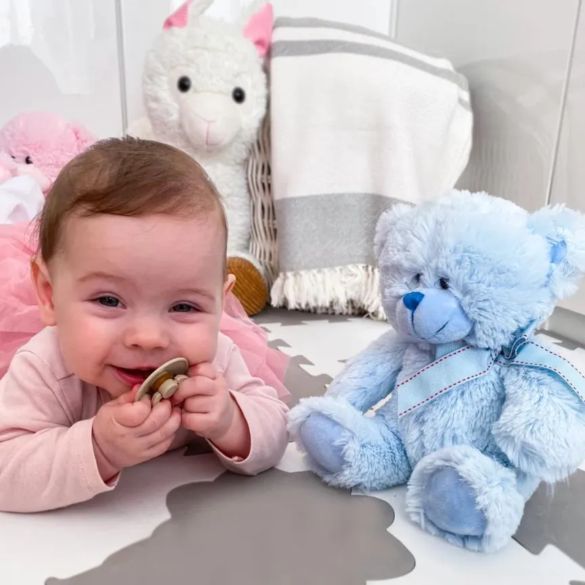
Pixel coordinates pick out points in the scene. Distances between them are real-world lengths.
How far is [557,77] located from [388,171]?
34 cm

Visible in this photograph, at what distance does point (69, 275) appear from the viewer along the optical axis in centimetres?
50

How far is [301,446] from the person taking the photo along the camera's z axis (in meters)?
0.59

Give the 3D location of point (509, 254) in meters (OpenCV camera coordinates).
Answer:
(0.18, -0.03, 0.50)

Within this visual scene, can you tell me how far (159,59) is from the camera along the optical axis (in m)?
1.12

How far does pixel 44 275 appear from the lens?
0.54m

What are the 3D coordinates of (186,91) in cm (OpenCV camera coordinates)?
(-20, -37, 111)

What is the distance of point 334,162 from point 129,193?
731 millimetres

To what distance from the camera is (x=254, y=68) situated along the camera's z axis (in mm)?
1147

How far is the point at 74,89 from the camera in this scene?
4.91 ft

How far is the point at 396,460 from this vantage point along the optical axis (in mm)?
562

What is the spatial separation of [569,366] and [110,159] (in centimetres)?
43

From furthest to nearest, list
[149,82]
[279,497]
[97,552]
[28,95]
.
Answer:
[28,95] → [149,82] → [279,497] → [97,552]

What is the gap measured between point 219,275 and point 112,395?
14cm

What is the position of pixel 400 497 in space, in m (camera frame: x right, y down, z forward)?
(0.10, 0.19, 0.56)

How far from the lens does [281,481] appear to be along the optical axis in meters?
0.59

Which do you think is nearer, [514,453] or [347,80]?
[514,453]

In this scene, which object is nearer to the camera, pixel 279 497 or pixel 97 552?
pixel 97 552

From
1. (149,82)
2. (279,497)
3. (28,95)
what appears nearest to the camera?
(279,497)

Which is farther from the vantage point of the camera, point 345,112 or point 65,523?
point 345,112

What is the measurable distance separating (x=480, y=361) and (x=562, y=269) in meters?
0.11

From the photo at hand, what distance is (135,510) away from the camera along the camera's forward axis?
1.73 feet

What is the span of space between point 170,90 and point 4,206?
0.37 metres
